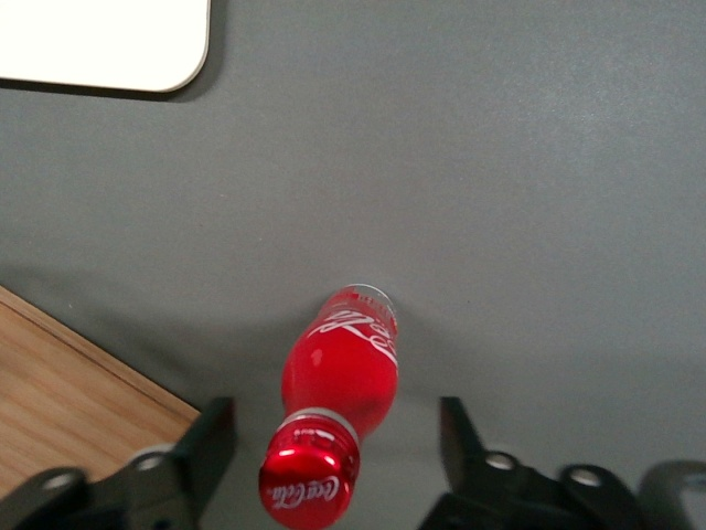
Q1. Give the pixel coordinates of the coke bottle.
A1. x=333, y=381

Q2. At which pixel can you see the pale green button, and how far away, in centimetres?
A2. Pale green button not found.

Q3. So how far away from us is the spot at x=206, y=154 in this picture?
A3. 29.5cm.

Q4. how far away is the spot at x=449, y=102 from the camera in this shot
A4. 28.1cm.

